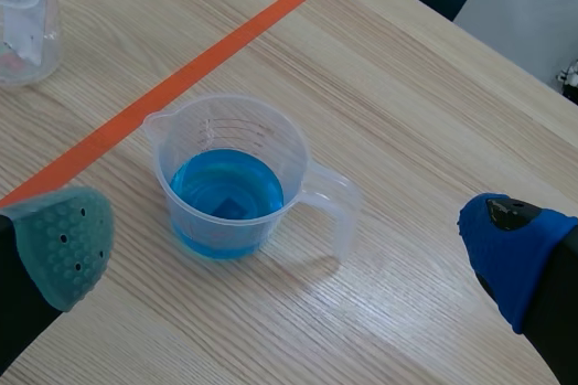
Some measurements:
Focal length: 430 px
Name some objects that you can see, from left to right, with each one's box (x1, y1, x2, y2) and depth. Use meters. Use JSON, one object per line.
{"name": "clear plastic measuring cup", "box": [143, 95, 362, 260], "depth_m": 0.295}
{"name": "blue liquid", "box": [170, 149, 283, 258], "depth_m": 0.325}

